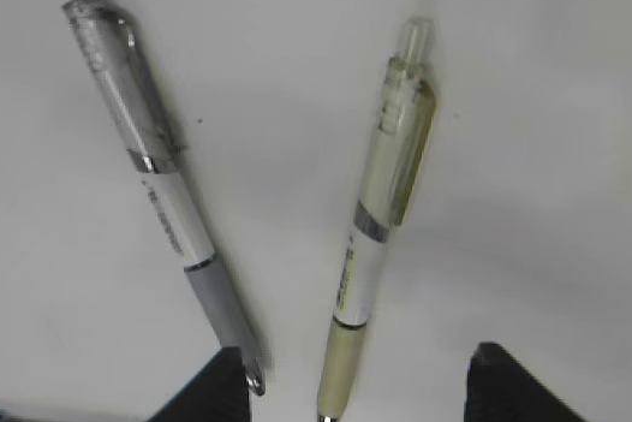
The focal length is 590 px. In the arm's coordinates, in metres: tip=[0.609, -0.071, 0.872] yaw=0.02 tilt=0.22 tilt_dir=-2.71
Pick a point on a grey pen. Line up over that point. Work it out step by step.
Grey pen: at (105, 29)
Spot straight below the gripper: (394, 218)
Offset right in the image ≈ -0.085 m
Offset up in the image ≈ 0.050 m
Image right, in the arm's axes = (cos(yaw), sin(yaw)) = (cos(0.02), sin(0.02)) = (1.000, 0.020)
Image up, in the arm's axes = (-sin(yaw), cos(yaw)) = (-0.020, 1.000)
Move = offset right × image right + offset up × image up = -0.085 × (1.000, 0.020) + 0.050 × (-0.020, 1.000) = (-0.086, 0.048) m
Goal = tip + move = (0.609, -0.071) + (-0.086, 0.048) = (0.523, -0.023) m
Distance to move = √((-0.086)² + 0.048²) = 0.098 m
Lined up before moving (within 0.02 m)? 0.098 ≥ 0.02, so no
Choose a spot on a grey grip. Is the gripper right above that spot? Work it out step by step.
Grey grip: at (214, 287)
Spot straight below the gripper: (394, 218)
Offset right in the image ≈ -0.058 m
Offset up in the image ≈ -0.029 m
Image right, in the arm's axes = (cos(yaw), sin(yaw)) = (cos(0.02), sin(0.02)) = (1.000, 0.020)
Image up, in the arm's axes = (-sin(yaw), cos(yaw)) = (-0.020, 1.000)
Move = offset right × image right + offset up × image up = -0.058 × (1.000, 0.020) + (-0.029) × (-0.020, 1.000) = (-0.057, -0.030) m
Goal = tip + move = (0.609, -0.071) + (-0.057, -0.030) = (0.552, -0.101) m
Distance to move = √((-0.057)² + (-0.030)²) = 0.064 m
Lined up (within 0.02 m)? 0.064 ≥ 0.02, so no
